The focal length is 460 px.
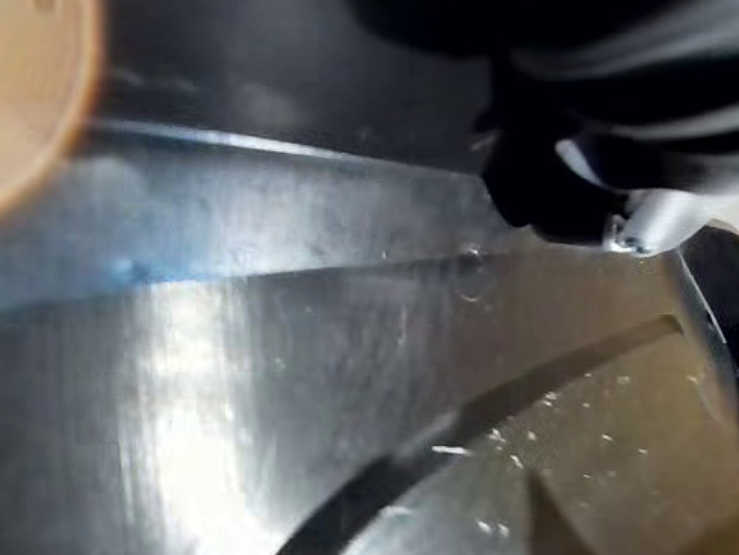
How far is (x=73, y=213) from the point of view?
0.229 feet

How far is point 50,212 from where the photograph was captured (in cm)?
6.8

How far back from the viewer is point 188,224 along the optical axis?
0.245 feet

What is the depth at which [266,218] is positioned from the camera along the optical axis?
7.8 centimetres

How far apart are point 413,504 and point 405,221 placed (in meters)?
0.052

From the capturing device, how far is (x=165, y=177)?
0.244ft

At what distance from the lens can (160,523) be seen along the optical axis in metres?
0.064

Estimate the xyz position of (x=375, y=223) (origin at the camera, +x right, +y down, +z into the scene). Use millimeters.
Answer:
(2, -10, 86)

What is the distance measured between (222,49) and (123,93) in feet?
0.051

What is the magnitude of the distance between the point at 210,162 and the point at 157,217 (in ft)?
0.038

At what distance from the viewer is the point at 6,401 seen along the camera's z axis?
2.45 inches

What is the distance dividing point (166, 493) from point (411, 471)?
0.040 m

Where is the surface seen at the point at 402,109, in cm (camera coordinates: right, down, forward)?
(0.6, -2.6, 7.4)

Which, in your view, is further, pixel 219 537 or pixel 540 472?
pixel 540 472

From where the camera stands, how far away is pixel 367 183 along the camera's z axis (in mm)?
85

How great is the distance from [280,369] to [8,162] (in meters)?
0.044

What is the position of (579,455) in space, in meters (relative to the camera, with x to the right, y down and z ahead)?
(0.051, 0.043, 0.102)

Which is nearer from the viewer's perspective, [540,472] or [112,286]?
[112,286]

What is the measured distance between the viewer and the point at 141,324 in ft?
0.232

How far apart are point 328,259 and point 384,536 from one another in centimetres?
4.8

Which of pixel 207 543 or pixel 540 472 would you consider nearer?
pixel 207 543
